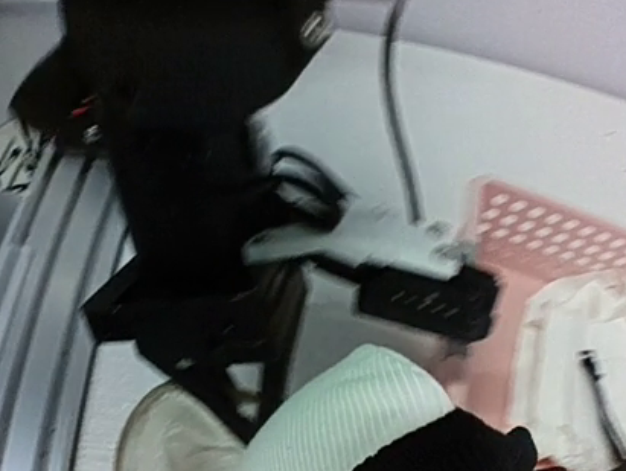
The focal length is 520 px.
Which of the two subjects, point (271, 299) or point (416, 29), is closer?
point (271, 299)

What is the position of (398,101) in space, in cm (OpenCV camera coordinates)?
(8.6, -13.7, 51.8)

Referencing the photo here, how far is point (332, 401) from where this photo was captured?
106 mm

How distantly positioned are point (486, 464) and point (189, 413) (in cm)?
18.4

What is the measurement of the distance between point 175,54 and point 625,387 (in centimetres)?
34.6

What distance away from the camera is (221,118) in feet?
0.33

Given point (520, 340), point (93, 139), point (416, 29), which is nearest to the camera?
point (520, 340)

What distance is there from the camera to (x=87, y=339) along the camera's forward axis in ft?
1.02

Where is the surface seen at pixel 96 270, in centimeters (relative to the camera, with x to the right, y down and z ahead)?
(-14.9, 2.2, 34.1)

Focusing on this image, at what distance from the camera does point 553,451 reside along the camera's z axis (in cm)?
26.1

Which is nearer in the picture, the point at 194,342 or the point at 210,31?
the point at 210,31

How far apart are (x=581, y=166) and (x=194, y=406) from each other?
18.58 inches

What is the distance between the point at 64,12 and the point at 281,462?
0.335ft

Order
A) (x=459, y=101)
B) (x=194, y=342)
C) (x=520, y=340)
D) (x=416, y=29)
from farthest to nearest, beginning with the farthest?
(x=416, y=29), (x=459, y=101), (x=520, y=340), (x=194, y=342)

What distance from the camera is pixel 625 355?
0.32m

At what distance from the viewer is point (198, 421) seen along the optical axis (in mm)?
235

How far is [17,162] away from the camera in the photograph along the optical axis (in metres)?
0.38

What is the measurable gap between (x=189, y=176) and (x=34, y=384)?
0.21 meters

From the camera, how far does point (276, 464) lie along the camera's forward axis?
10.7 centimetres

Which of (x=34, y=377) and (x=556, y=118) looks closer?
(x=34, y=377)

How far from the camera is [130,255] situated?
1.171ft

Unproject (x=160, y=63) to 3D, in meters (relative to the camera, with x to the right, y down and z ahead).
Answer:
(-0.029, -0.033, 0.095)

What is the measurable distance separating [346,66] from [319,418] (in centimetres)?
49.0
